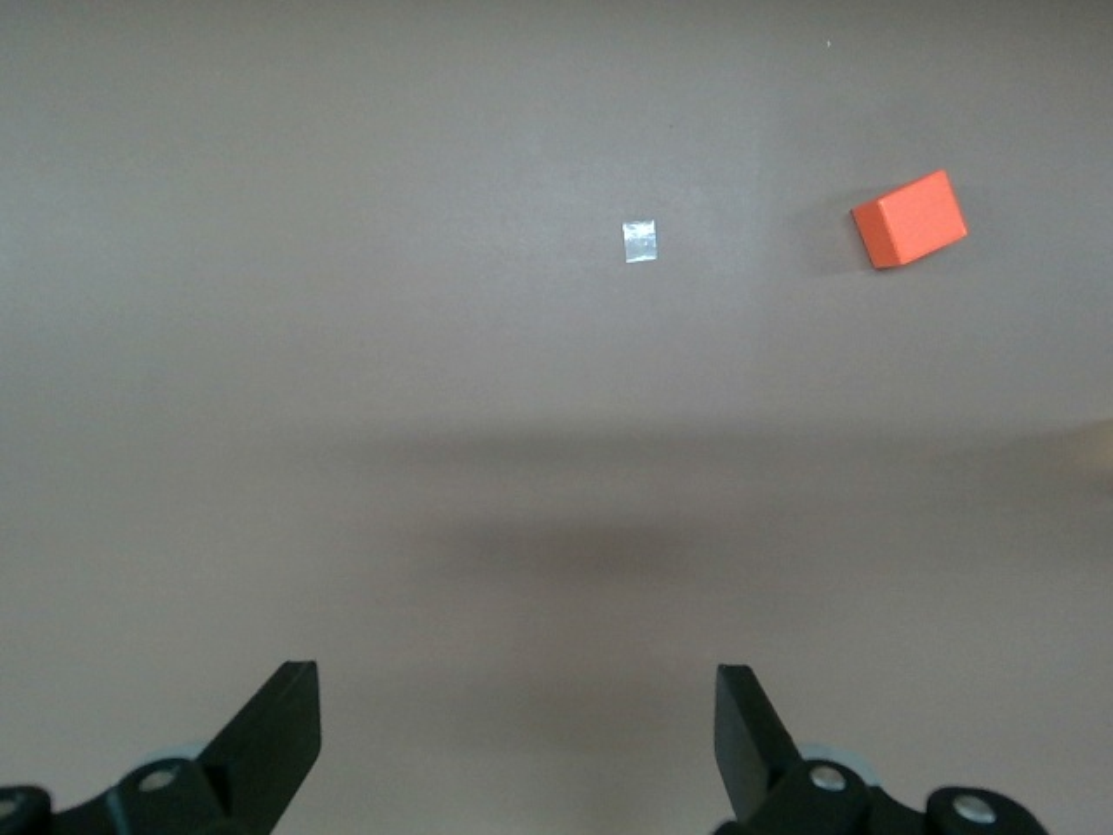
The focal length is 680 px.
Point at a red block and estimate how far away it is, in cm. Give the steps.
Location: (910, 221)
Endpoints: (897, 190), (925, 254)
Size in pixels = sqrt((925 - 897)^2 + (254 - 190)^2) = 70 px
Physical size: about 4.8 cm
Distance = focal length * physical size / size in pixels = 680 * 4.8 / 70 = 46.6 cm
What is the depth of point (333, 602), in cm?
58.0
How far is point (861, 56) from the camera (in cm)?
49.3
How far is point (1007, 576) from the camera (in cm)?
55.1
